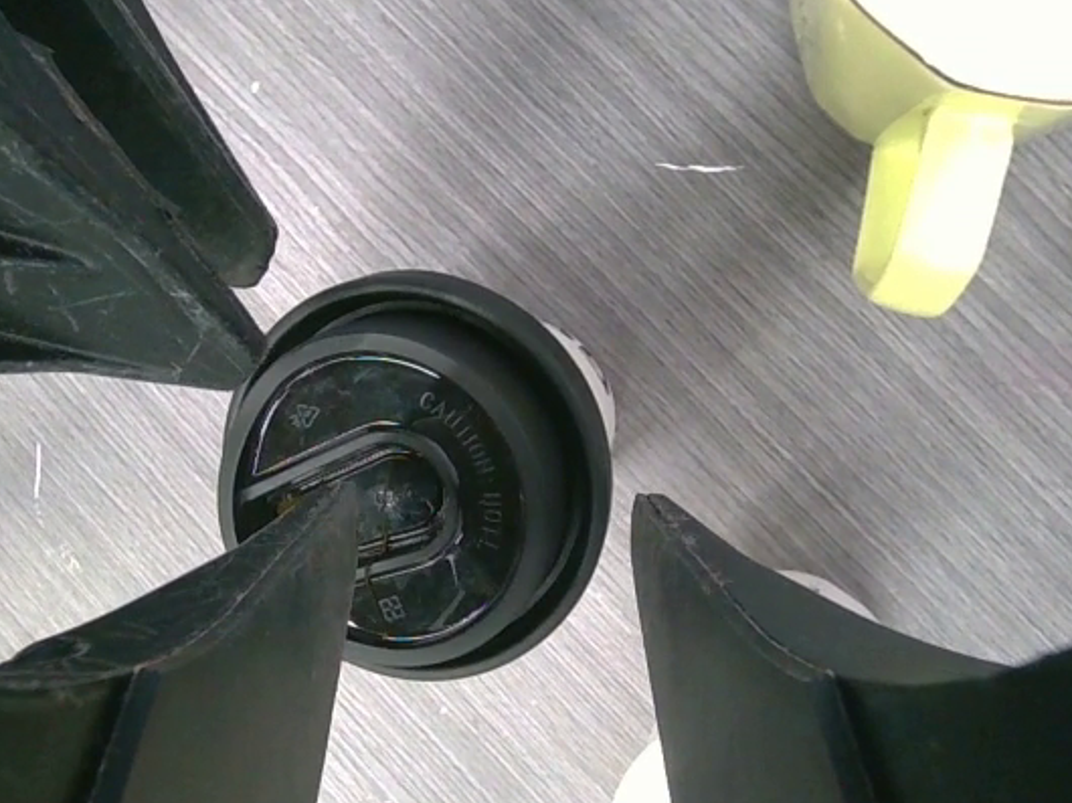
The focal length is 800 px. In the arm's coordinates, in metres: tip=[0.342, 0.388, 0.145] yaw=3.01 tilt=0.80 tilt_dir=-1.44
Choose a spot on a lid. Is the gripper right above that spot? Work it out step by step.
Lid: at (492, 504)
Spot straight below the gripper: (490, 511)
Error right in the image ≈ 0.000 m
Error up in the image ≈ 0.001 m
Image right, in the arm's axes = (cos(yaw), sin(yaw)) = (cos(3.01), sin(3.01)) = (-0.991, 0.131)
Image up, in the arm's axes = (-sin(yaw), cos(yaw)) = (-0.131, -0.991)
Move = error right * image right + error up * image up = 0.000 * (-0.991, 0.131) + 0.001 * (-0.131, -0.991) = (0.000, -0.001) m
Goal = tip + move = (0.342, 0.388) + (0.000, -0.001) = (0.342, 0.387) m
Length of the move = sqrt(0.000^2 + (-0.001)^2) = 0.001 m
Lined up (within 0.02 m)? 0.001 < 0.02, so yes
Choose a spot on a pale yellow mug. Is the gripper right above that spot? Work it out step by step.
Pale yellow mug: at (988, 33)
Spot straight below the gripper: (490, 511)
Error right in the image ≈ 0.081 m
Error up in the image ≈ 0.082 m
Image right, in the arm's axes = (cos(yaw), sin(yaw)) = (cos(3.01), sin(3.01)) = (-0.991, 0.131)
Image up, in the arm's axes = (-sin(yaw), cos(yaw)) = (-0.131, -0.991)
Move = error right * image right + error up * image up = 0.081 * (-0.991, 0.131) + 0.082 * (-0.131, -0.991) = (-0.091, -0.071) m
Goal = tip + move = (0.342, 0.388) + (-0.091, -0.071) = (0.251, 0.317) m
Length of the move = sqrt((-0.091)^2 + (-0.071)^2) = 0.115 m
Lined up (within 0.02 m)? 0.115 >= 0.02, so no
